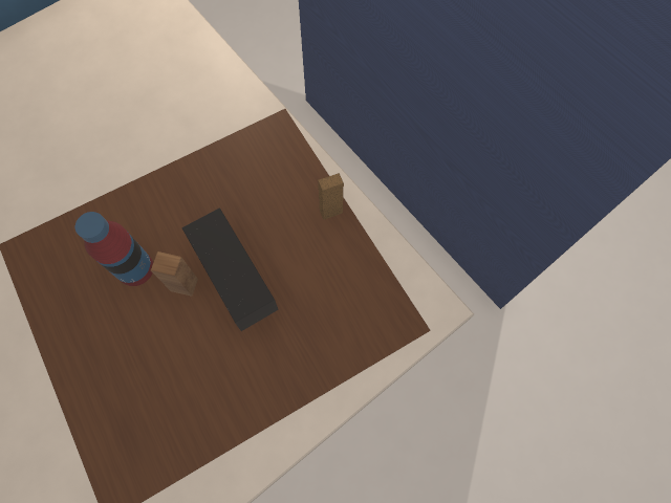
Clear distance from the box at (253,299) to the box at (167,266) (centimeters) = 1.5 cm
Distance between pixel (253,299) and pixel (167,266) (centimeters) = 10.3 cm
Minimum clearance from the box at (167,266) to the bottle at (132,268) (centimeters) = 3.1 cm
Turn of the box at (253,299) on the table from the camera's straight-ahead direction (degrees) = 32 deg
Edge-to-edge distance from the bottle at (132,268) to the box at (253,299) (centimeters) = 5.3 cm
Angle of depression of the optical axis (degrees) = 69 deg
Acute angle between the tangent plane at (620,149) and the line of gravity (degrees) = 0 deg
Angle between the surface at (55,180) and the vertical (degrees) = 90 deg
